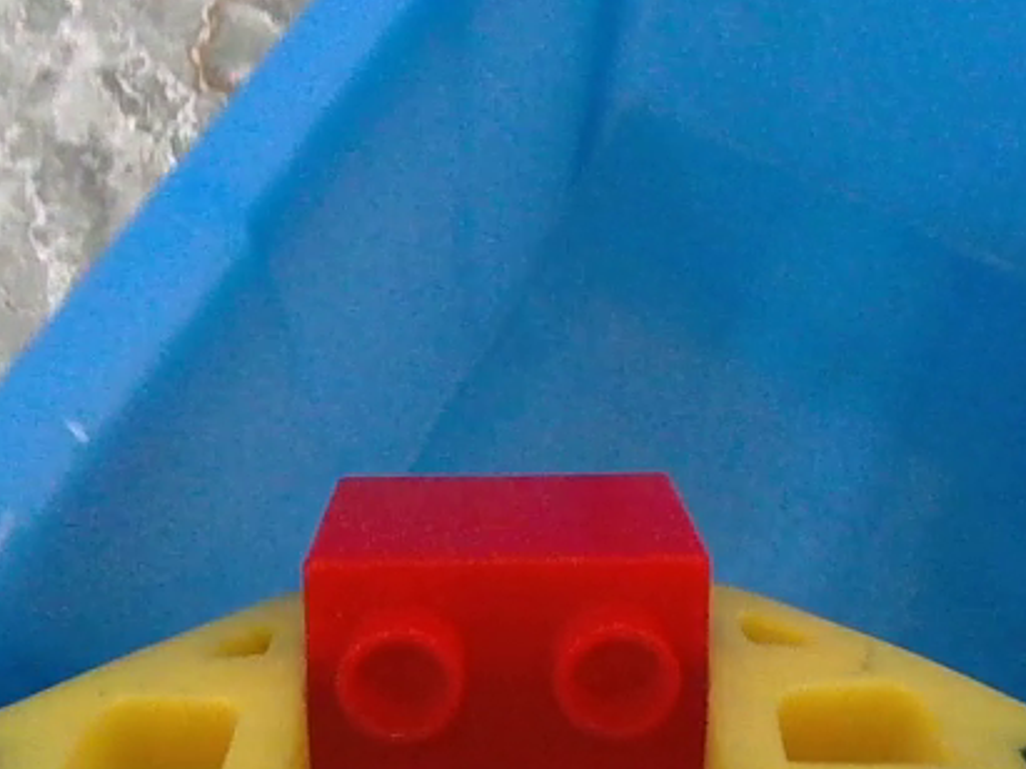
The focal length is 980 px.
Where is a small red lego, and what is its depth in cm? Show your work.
Pixel: (508, 622)
Edge pixels: (308, 672), (705, 672)
Size in the image = 705 - 308 = 397 px
Physical size ≈ 3.1 cm
Distance from the camera = focal length · physical size / size in the image = 980 · 3.1 / 397 = 7.7 cm
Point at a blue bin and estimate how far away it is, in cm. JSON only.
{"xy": [780, 128], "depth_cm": 21.0}
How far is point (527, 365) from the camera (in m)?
0.199
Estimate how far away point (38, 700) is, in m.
0.070
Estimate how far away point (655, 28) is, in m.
0.204
